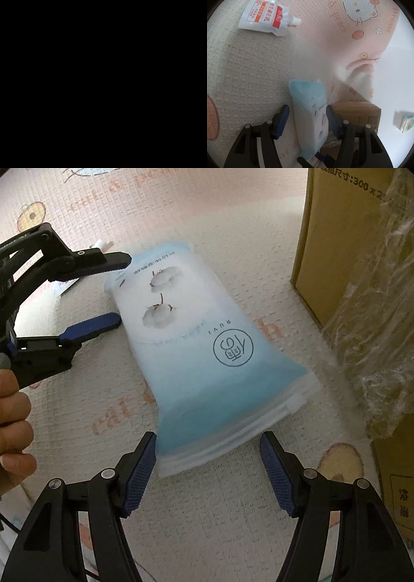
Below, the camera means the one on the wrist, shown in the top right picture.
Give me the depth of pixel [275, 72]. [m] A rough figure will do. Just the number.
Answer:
0.11
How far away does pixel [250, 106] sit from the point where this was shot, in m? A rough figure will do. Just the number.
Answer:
0.07
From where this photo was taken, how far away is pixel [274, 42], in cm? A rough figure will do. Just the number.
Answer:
10
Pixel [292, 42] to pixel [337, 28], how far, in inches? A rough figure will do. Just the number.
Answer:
7
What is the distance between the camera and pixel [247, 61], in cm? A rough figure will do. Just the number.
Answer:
7
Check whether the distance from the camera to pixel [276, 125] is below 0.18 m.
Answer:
Yes.
